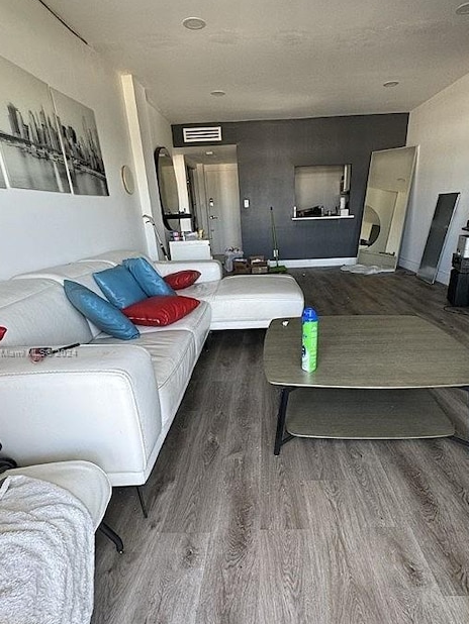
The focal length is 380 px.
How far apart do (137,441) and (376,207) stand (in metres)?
6.25

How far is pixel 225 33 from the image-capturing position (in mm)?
3431

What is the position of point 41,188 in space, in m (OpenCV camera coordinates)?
(-1.22, -0.77, 2.63)

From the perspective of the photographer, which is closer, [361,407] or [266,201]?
[361,407]

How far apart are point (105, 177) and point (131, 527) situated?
324cm

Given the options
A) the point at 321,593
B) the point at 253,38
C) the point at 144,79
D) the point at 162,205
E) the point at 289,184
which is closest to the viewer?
the point at 321,593

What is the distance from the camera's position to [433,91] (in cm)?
522

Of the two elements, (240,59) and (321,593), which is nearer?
(321,593)

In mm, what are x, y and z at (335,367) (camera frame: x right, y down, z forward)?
(443, 248, 1628)

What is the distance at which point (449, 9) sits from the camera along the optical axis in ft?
10.1

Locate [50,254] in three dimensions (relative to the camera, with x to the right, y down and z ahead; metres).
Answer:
(-1.22, -0.36, 2.68)

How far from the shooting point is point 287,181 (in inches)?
266

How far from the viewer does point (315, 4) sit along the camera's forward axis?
2981 millimetres

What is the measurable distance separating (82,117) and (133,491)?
9.93ft

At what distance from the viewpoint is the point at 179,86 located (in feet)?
15.6

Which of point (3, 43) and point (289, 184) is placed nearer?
point (3, 43)

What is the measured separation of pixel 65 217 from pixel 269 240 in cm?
455

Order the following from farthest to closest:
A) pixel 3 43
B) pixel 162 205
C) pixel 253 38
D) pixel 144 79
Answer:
pixel 162 205, pixel 144 79, pixel 253 38, pixel 3 43

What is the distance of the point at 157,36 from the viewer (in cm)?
347

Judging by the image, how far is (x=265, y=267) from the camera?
627 centimetres

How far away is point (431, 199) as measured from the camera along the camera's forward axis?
5546 mm

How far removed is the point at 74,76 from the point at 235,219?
18.9 feet

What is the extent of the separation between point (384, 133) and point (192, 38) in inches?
163
